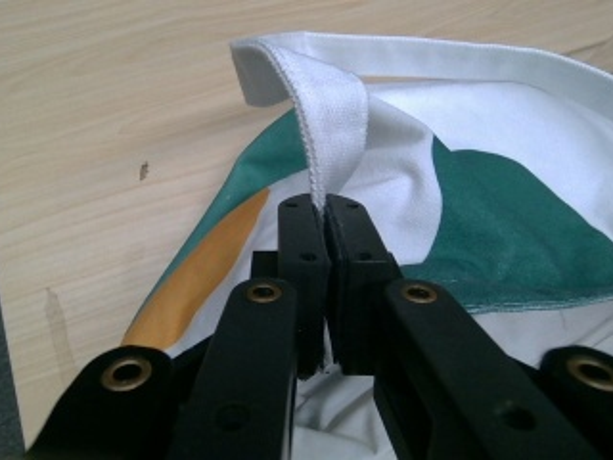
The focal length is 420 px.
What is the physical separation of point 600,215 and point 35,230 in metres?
0.358

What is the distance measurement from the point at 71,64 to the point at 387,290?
0.358 meters

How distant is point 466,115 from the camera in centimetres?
25.5

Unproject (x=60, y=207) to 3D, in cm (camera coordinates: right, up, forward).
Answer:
(-17.4, 1.6, 28.6)

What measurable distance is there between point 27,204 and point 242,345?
0.959ft

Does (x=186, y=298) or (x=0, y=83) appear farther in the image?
(x=0, y=83)

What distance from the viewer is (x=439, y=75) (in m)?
0.253

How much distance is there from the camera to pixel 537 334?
10.48 inches

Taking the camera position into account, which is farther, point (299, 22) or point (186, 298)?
point (299, 22)

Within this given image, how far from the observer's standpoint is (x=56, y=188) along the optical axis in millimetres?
291

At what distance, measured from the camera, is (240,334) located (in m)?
0.065

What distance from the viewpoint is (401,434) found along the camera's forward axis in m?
0.072

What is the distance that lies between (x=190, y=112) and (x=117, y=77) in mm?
69

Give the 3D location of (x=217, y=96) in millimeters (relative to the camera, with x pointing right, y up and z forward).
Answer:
(-72, 108, 334)

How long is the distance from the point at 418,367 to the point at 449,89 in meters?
0.231

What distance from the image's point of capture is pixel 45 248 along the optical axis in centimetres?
27.5

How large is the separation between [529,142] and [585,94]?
40 mm

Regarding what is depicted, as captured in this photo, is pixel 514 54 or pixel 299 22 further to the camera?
pixel 299 22

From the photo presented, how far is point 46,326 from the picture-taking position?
0.257 m

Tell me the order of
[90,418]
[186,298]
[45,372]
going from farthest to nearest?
1. [45,372]
2. [186,298]
3. [90,418]

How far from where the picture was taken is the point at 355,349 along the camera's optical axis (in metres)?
0.087

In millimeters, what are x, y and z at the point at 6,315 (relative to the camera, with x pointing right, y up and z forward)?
(-192, -55, 257)

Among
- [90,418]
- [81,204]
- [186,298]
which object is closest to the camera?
[90,418]
